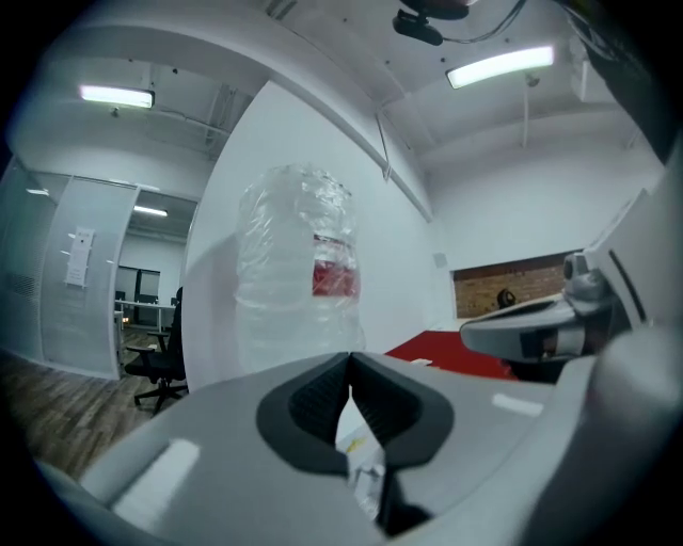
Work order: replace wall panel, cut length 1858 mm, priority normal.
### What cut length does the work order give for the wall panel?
The work order gives a cut length of 1858 mm.

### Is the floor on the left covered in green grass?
No, it isn't.

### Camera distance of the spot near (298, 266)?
Close to 9.4in.

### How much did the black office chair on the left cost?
Can't tell from the photo.

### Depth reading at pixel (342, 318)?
That's 10.1in.

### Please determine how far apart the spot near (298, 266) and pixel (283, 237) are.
About 2.1in.

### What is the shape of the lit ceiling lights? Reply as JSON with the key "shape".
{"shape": "rectangular"}

